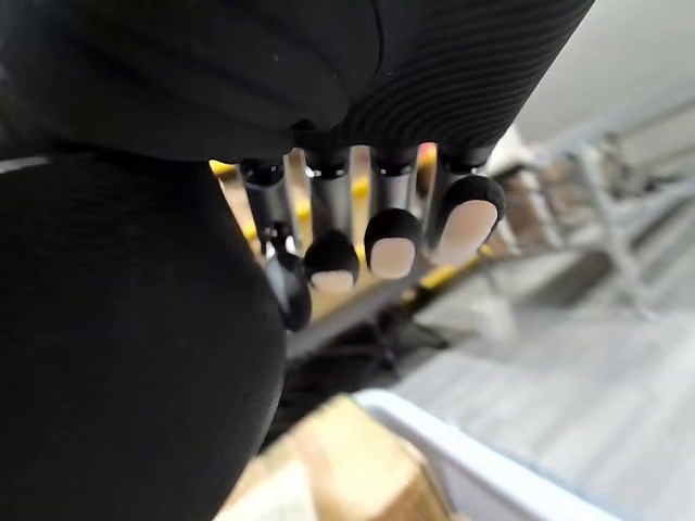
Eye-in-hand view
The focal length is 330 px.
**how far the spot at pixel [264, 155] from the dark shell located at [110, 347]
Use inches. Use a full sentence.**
A straight line from the spot at pixel [264, 155] to the dark shell located at [110, 347] would be 2.1 in long.

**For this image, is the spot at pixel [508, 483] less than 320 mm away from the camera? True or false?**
True

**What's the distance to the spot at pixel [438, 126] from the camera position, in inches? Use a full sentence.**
The range from the camera to the spot at pixel [438, 126] is 3.7 in.

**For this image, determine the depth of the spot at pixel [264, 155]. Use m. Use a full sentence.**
The spot at pixel [264, 155] sits 0.083 m from the camera.

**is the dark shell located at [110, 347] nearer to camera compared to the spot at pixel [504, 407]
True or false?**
True

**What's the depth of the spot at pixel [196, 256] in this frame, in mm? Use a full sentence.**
The estimated depth of the spot at pixel [196, 256] from the camera is 73 mm.

